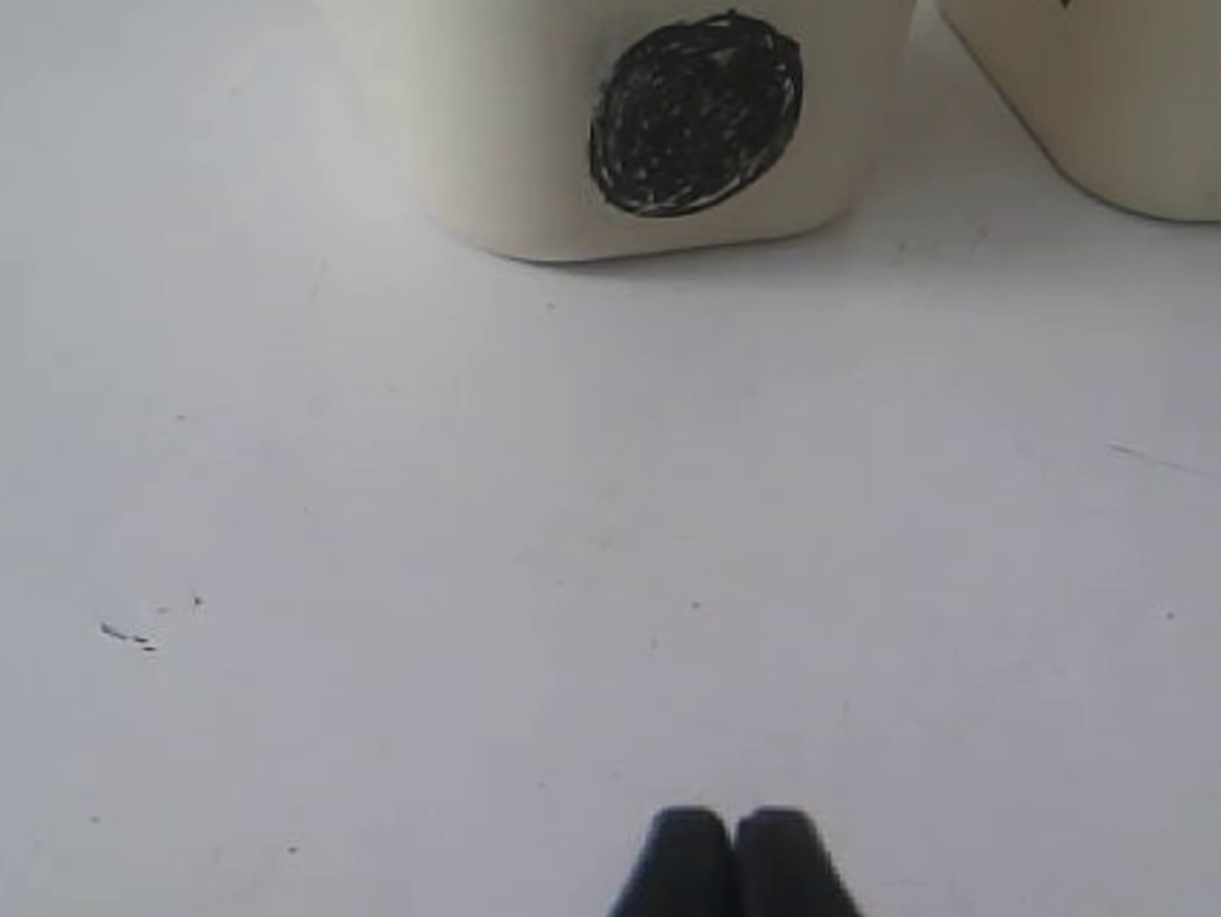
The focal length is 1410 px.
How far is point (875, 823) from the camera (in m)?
0.316
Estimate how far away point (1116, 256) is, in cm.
53.3
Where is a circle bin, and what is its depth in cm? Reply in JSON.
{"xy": [631, 53], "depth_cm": 43.5}
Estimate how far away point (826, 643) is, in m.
0.358
